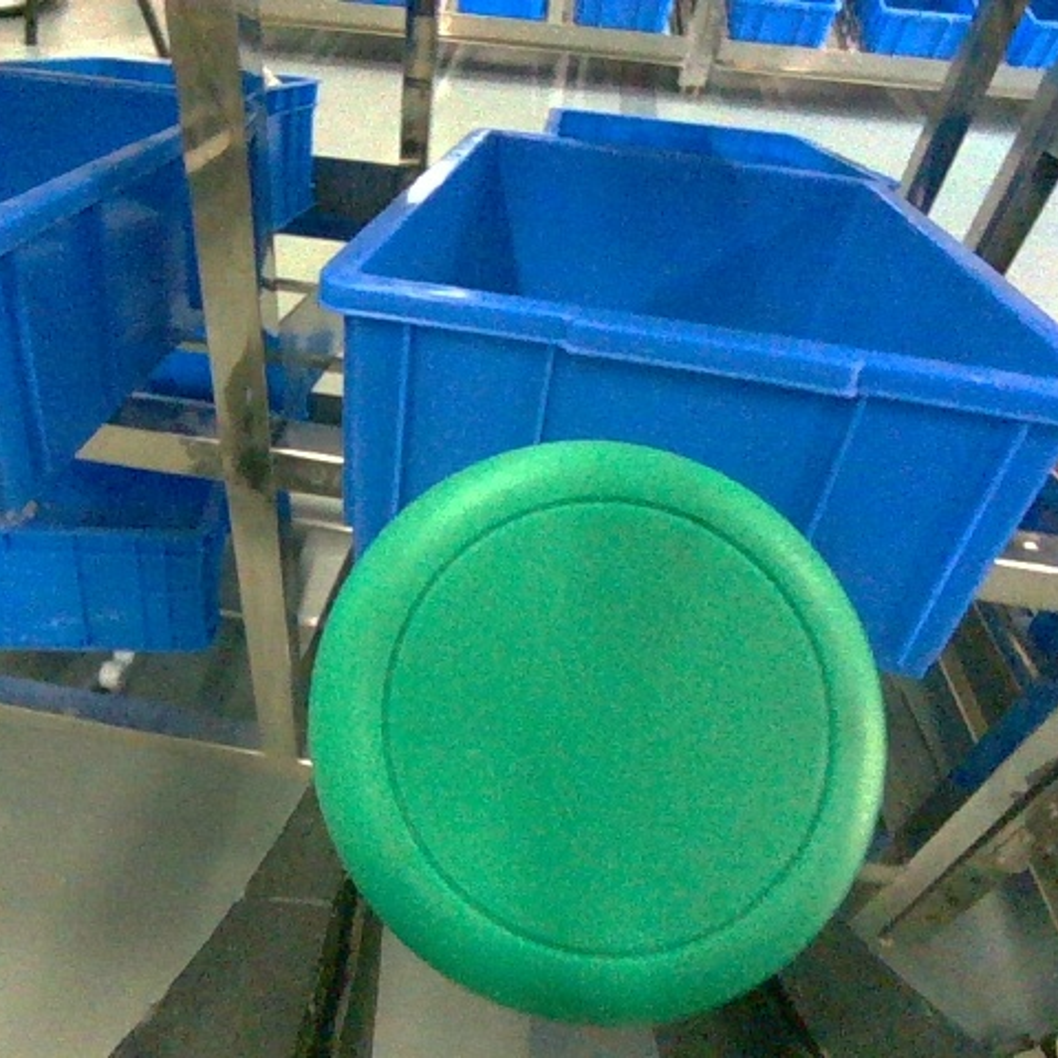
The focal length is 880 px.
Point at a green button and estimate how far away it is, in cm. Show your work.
Pixel: (596, 717)
Endpoints: (311, 732), (882, 732)
Apparent span = 882 - 311 = 571 px
Physical span ≈ 4.2 cm
Distance from the camera = focal length * physical span / apparent span = 880 * 4.2 / 571 = 6.5 cm
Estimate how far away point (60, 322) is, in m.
0.523
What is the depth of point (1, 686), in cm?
95.3
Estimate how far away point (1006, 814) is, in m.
0.854
